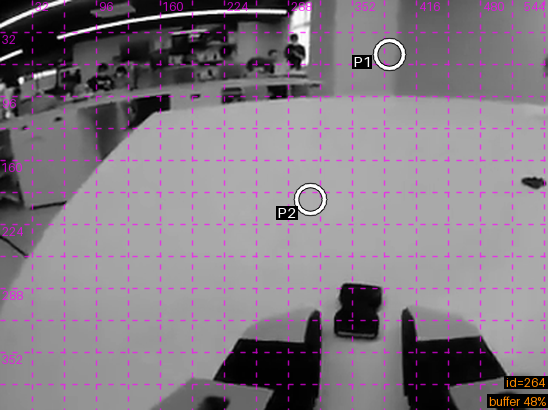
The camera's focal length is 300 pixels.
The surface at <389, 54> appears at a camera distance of 251.5 cm.
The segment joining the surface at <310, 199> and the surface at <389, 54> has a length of 290.9 cm.
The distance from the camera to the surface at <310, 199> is 24.4 cm.
